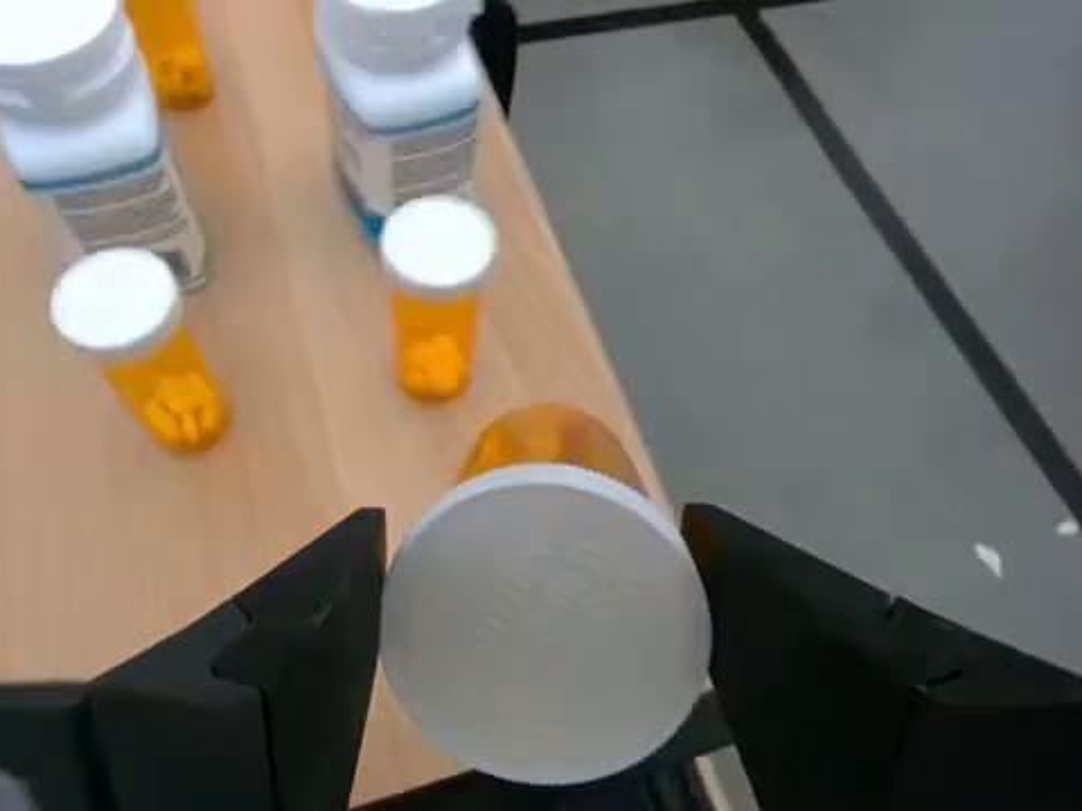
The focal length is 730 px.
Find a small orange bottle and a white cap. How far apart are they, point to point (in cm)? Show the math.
Small orange bottle: at (183, 91), depth ≈ 25.6 cm
White cap: at (113, 293), depth ≈ 15.6 cm
Difference in the image plane ≈ 9.0 cm
Depth difference = 25.6 - 15.6 = 10.0 cm
Distance = √(difference in the image plane² + depth difference²) = √(9.0² + 10.0²) = 13.5 cm
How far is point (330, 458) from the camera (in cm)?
20.7
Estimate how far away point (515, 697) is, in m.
0.097
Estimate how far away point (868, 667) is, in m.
0.063
